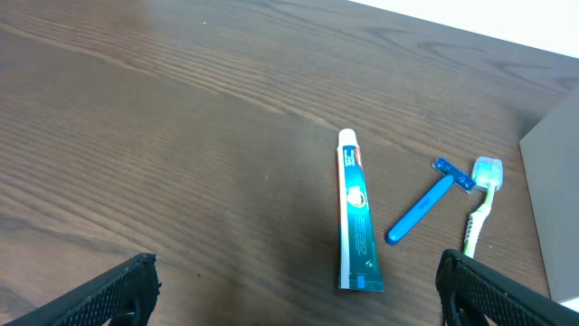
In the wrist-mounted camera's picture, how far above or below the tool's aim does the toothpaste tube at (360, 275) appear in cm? down: 9.1 cm
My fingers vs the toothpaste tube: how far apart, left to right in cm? right: 5.0 cm
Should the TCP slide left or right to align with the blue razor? right
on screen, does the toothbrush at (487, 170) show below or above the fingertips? above
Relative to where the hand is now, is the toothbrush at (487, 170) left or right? right
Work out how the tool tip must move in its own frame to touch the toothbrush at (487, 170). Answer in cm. right: 18.9 cm, down: 5.7 cm and forward: 17.9 cm
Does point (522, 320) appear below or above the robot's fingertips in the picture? below
